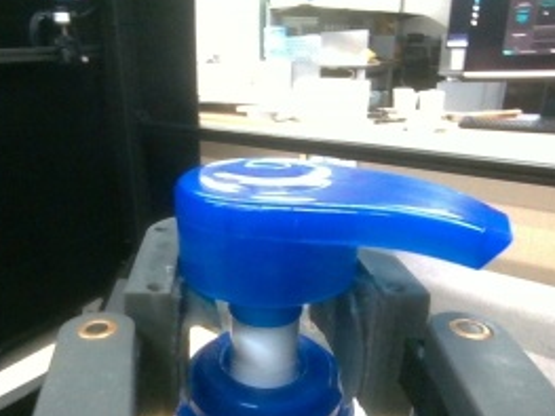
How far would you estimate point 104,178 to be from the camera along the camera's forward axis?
156.7 cm

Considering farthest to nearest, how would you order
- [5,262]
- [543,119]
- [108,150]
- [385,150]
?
[543,119], [108,150], [5,262], [385,150]

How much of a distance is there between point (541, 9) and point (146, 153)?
4.653ft

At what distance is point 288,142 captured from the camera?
130.0 cm

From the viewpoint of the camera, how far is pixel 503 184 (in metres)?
1.503

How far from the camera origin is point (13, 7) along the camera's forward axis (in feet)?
3.963

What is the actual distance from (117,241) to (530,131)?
148.5cm

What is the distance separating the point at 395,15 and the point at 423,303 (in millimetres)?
5894

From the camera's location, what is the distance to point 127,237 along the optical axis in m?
1.660

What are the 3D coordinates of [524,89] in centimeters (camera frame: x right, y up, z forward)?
(92.2, 44.6, 189.6)

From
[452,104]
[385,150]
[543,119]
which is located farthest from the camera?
[452,104]

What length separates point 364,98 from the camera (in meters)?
1.866

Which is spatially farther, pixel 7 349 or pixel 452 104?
pixel 452 104

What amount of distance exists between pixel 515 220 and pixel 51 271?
1.497 metres

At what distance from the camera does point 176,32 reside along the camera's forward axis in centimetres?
136.2

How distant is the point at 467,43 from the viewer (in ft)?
6.033

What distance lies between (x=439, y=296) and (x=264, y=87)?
3.936ft

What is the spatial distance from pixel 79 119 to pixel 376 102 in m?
1.182

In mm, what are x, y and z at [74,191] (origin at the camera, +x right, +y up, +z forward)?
(-687, 58, 1476)

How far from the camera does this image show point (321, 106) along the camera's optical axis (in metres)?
1.849

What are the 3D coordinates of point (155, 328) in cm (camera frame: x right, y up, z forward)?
(-2.0, -2.0, 7.2)

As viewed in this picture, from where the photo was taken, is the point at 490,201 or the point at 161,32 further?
the point at 490,201
